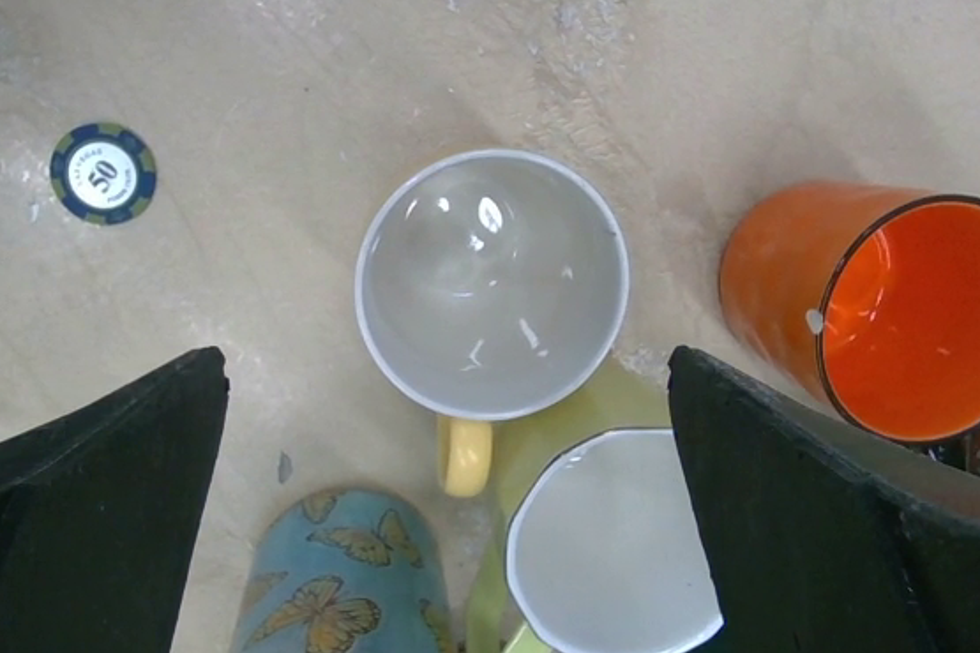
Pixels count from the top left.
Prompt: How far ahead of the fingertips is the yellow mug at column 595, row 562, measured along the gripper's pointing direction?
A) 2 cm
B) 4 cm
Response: A

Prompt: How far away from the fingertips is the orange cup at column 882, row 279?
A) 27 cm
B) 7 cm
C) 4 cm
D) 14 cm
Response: A

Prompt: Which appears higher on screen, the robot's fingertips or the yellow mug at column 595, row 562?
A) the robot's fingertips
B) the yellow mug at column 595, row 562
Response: A

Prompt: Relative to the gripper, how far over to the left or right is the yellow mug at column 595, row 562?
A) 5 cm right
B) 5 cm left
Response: A

